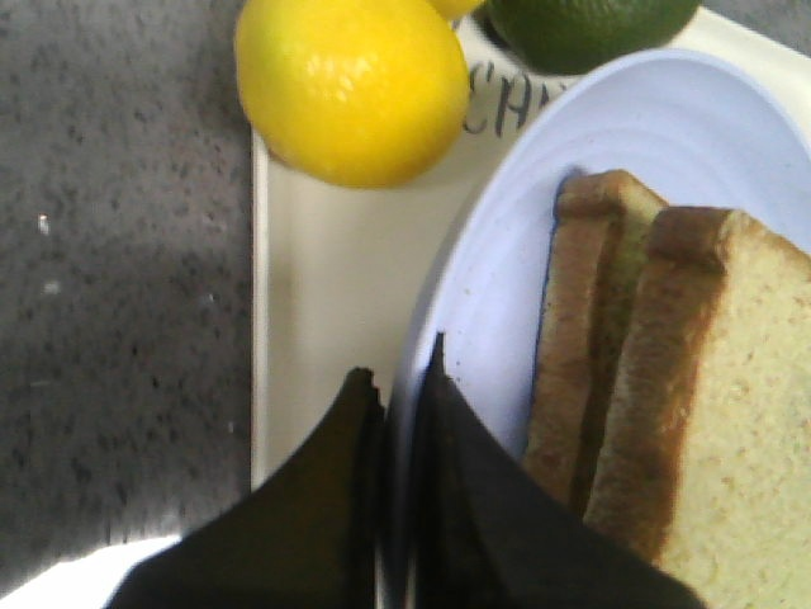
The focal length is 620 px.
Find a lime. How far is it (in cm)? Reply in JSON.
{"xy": [559, 37], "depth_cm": 22.2}
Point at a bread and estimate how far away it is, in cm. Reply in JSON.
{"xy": [702, 487], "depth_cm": 15.1}
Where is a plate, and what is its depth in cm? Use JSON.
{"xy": [674, 117], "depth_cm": 18.0}
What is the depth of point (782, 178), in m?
0.20
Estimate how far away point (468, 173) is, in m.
0.24
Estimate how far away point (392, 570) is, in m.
0.10
